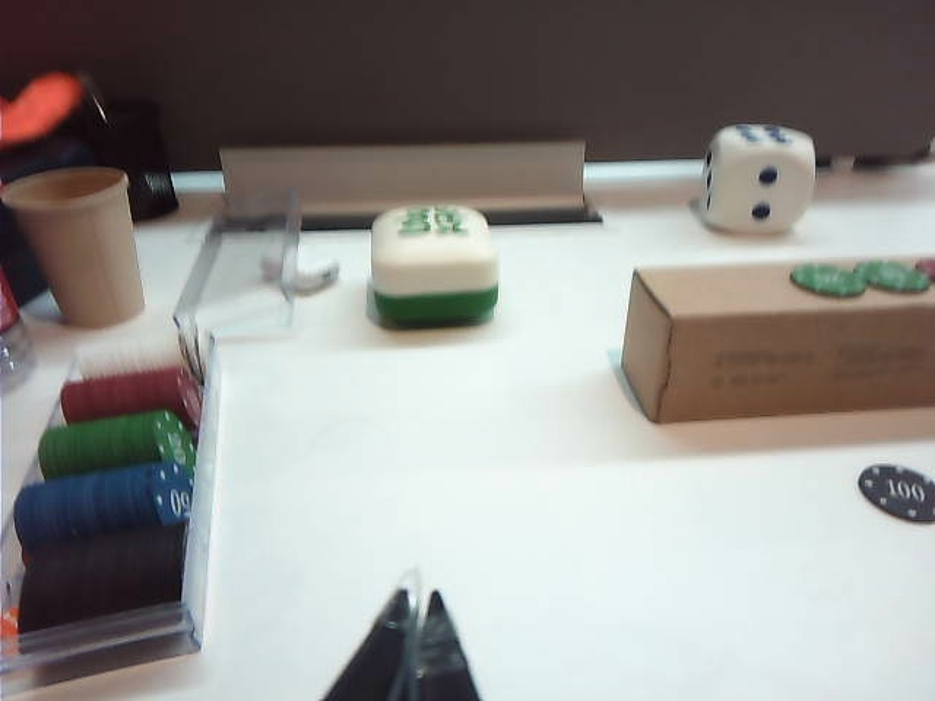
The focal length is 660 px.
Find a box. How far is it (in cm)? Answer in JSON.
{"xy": [732, 342], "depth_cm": 34.6}
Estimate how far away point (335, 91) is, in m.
0.665
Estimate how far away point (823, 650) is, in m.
0.247
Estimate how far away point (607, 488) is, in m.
0.322
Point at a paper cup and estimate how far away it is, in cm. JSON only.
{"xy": [73, 211], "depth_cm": 40.9}
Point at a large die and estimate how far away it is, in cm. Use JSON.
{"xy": [757, 164], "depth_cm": 57.3}
